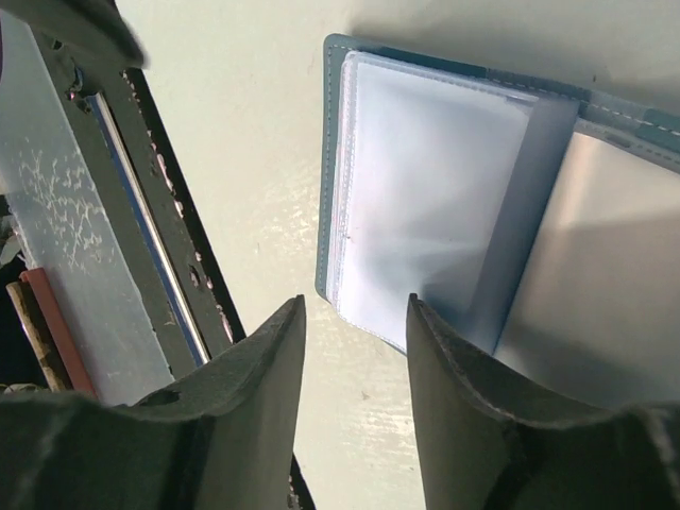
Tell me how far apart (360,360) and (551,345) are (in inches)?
3.46

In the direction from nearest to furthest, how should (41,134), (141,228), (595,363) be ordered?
(595,363) < (141,228) < (41,134)

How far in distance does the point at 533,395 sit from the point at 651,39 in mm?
78

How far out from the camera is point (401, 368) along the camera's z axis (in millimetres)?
181

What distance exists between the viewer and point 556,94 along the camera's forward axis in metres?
0.107

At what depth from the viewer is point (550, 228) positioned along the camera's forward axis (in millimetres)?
120

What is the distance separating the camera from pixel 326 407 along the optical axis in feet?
0.758

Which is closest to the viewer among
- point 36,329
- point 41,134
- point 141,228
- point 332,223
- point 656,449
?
point 656,449

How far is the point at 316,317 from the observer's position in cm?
21.2

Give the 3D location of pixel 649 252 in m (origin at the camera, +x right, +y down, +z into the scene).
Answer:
(0.073, -0.001, 0.105)

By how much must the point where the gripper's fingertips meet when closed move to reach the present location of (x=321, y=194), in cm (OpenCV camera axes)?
(-1.2, -4.0, 2.8)

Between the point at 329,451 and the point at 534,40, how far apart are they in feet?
0.697

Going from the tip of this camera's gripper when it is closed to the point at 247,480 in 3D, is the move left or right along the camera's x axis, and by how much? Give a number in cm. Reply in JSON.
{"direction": "left", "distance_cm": 1.9}

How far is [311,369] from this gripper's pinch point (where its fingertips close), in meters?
0.091

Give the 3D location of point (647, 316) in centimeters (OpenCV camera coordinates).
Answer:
(7.6, 1.5, 10.9)

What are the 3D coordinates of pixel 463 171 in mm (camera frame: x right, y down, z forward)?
(33, -22, 121)

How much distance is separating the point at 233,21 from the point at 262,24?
0.78 inches

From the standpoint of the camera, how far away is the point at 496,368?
0.089m

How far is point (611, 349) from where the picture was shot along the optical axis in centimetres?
11.8

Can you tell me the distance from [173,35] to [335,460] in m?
0.229

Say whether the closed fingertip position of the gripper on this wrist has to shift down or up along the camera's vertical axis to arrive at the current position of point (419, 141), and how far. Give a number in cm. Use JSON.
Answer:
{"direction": "up", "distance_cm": 4.8}

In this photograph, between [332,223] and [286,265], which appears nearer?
[332,223]

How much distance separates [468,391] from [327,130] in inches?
4.48

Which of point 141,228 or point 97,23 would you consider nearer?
point 97,23

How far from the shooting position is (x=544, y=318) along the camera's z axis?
12.9cm

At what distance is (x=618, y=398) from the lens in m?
0.121

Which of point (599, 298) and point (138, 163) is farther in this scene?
point (138, 163)
